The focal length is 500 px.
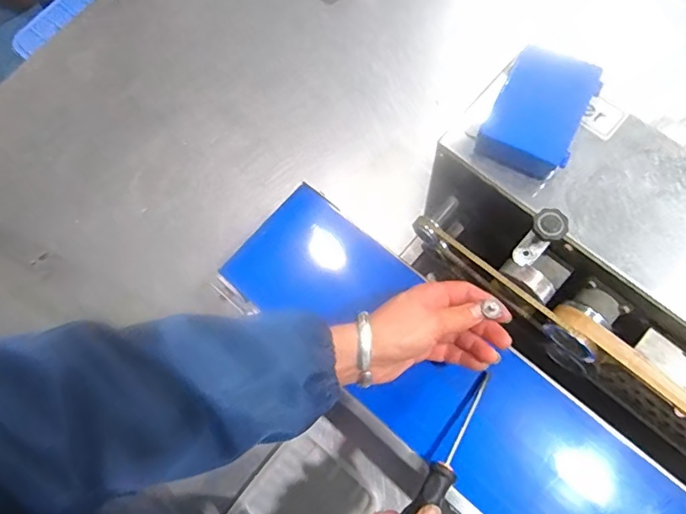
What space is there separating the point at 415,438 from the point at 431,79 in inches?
21.37

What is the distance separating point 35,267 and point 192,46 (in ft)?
1.371

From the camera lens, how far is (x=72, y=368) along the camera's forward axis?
307mm

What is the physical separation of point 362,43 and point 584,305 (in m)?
0.561

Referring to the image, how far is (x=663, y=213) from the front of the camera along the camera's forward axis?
410mm

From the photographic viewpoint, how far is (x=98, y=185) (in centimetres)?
74.2

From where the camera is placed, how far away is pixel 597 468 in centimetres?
45.7

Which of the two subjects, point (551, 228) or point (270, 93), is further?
point (270, 93)

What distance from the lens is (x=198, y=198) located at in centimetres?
72.9

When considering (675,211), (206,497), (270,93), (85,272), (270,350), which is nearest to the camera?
(270,350)

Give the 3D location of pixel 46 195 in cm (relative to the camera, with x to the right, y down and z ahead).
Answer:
(-44.3, -9.3, 74.6)

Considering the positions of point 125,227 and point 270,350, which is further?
point 125,227

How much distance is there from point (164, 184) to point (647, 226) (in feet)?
2.015

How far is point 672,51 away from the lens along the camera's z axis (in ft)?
2.678

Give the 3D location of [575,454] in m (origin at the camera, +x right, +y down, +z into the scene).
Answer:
(0.215, 0.183, 0.462)

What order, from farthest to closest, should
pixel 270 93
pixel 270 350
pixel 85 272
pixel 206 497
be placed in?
pixel 270 93
pixel 85 272
pixel 206 497
pixel 270 350

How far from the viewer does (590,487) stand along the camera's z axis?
45.1cm

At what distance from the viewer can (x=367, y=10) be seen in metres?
0.822

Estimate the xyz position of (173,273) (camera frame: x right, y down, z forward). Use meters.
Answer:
(-0.240, 0.023, 0.704)

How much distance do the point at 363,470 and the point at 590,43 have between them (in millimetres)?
763

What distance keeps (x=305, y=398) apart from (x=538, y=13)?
781 millimetres

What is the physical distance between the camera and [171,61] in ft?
2.647

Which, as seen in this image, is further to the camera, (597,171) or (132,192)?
(132,192)
